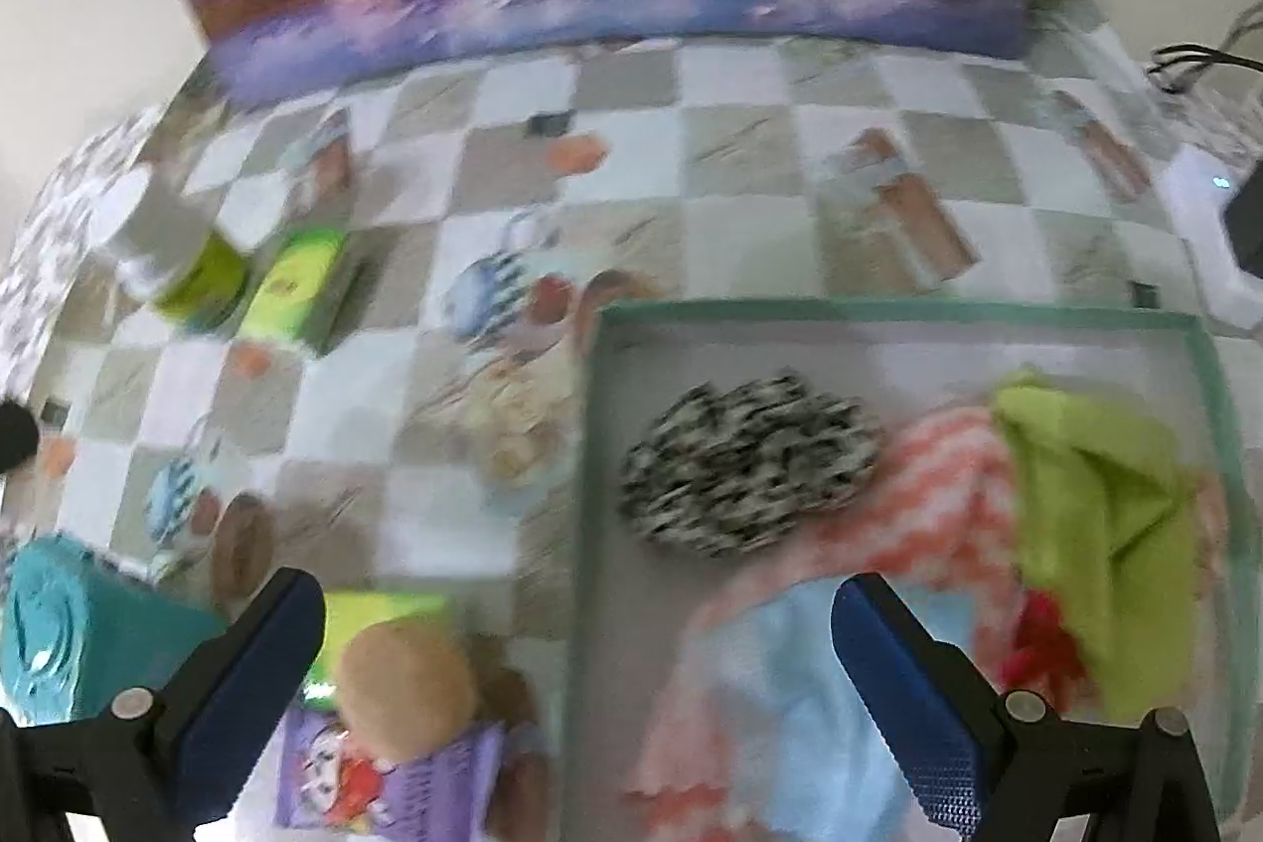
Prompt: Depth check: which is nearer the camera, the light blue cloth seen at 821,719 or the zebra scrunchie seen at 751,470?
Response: The light blue cloth

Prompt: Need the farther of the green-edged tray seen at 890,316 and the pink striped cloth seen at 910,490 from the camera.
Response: The green-edged tray

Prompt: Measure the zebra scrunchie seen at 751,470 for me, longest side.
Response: 0.090 metres

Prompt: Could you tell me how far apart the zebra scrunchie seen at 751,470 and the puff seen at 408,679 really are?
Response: 0.129 metres

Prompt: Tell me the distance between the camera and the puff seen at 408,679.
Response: 0.178 metres

